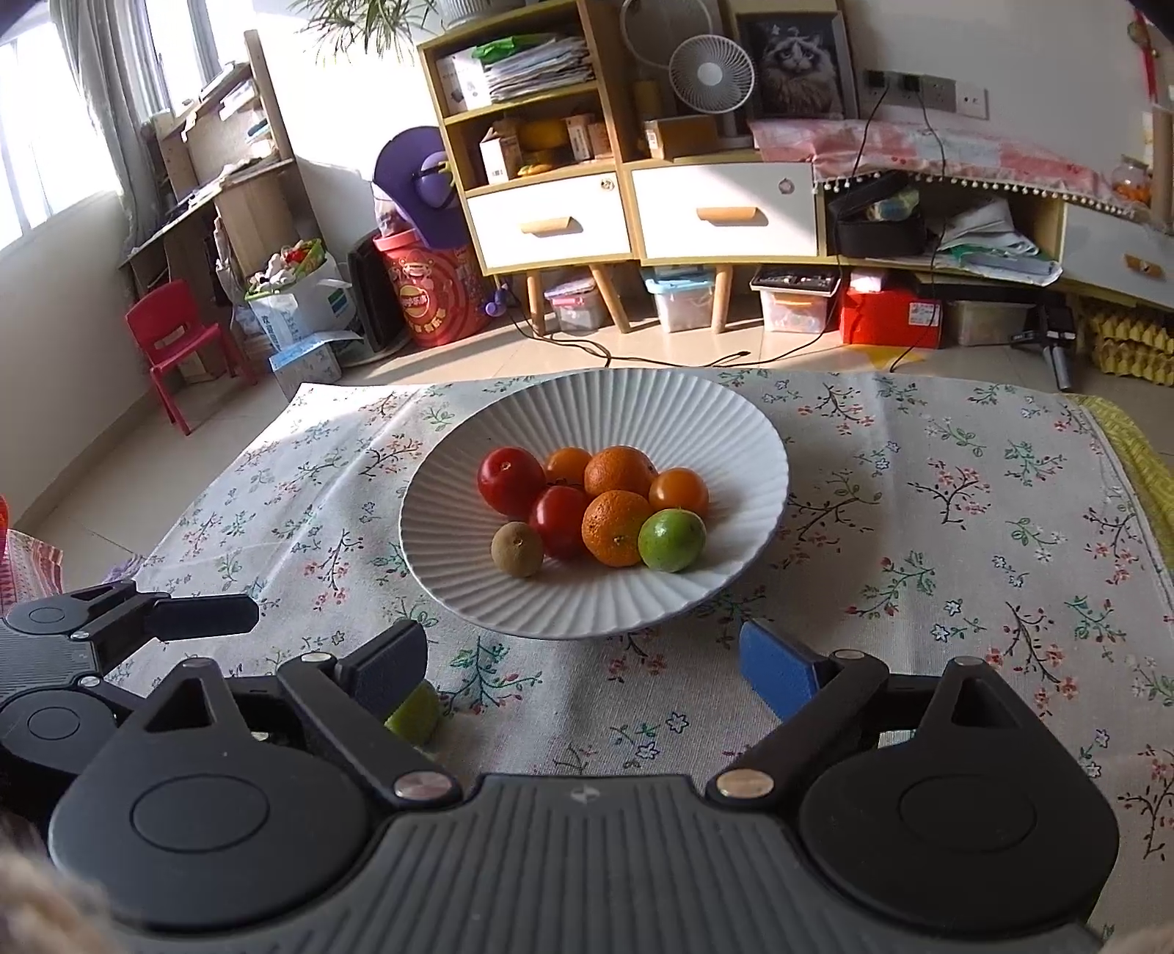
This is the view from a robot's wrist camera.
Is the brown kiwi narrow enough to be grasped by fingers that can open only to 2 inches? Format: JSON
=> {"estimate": true}
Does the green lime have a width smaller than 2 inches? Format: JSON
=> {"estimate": true}
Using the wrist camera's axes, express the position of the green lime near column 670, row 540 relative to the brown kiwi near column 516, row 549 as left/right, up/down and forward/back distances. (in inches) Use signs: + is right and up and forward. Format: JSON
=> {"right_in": 2.6, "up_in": 0.2, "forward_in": -1.1}
